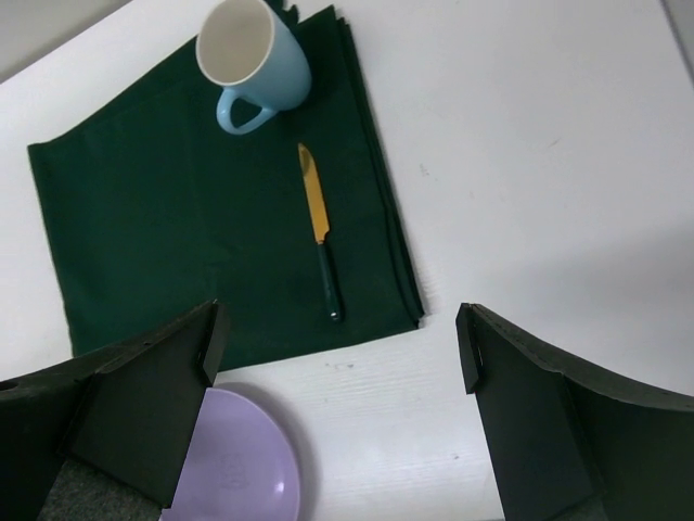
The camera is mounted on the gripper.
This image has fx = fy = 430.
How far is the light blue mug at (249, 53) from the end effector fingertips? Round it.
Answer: 36 cm
